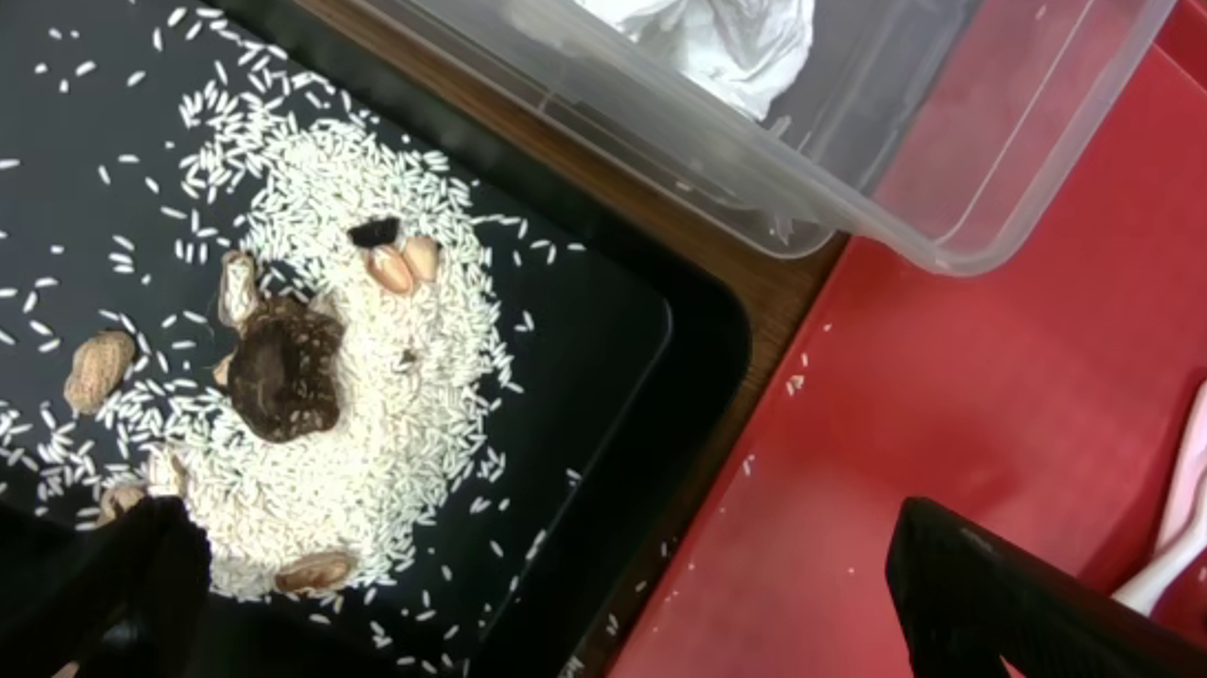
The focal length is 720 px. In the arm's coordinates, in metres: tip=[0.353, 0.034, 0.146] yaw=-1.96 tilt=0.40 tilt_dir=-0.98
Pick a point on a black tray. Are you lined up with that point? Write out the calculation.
Black tray: pixel (632, 376)
Going straight down, the gripper lands at: (442, 328)
Error right in the image: about 0.069 m
Error up in the image: about -0.021 m
Image right, in the arm's axes = (cos(yaw), sin(yaw)) = (cos(-1.96), sin(-1.96)) = (-0.379, -0.925)
Image up, in the arm's axes = (-sin(yaw), cos(yaw)) = (0.925, -0.379)
Move = error right * image right + error up * image up = 0.069 * (-0.379, -0.925) + (-0.021) * (0.925, -0.379) = (-0.046, -0.056) m
Target = tip + move = (0.353, 0.034) + (-0.046, -0.056) = (0.307, -0.022) m
Distance to move = sqrt((-0.046)^2 + (-0.056)^2) = 0.072 m
Lined up (within 0.02 m)? 0.072 >= 0.02, so no
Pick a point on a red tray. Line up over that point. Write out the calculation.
Red tray: pixel (991, 392)
Going straight down, the gripper lands at: (442, 328)
Error right in the image: about 0.233 m
Error up in the image: about -0.038 m
Image right, in the arm's axes = (cos(yaw), sin(yaw)) = (cos(-1.96), sin(-1.96)) = (-0.379, -0.925)
Image up, in the arm's axes = (-sin(yaw), cos(yaw)) = (0.925, -0.379)
Move = error right * image right + error up * image up = 0.233 * (-0.379, -0.925) + (-0.038) * (0.925, -0.379) = (-0.123, -0.201) m
Target = tip + move = (0.353, 0.034) + (-0.123, -0.201) = (0.230, -0.167) m
Distance to move = sqrt((-0.123)^2 + (-0.201)^2) = 0.236 m
Lined up before the move (within 0.02 m)? 0.236 >= 0.02, so no
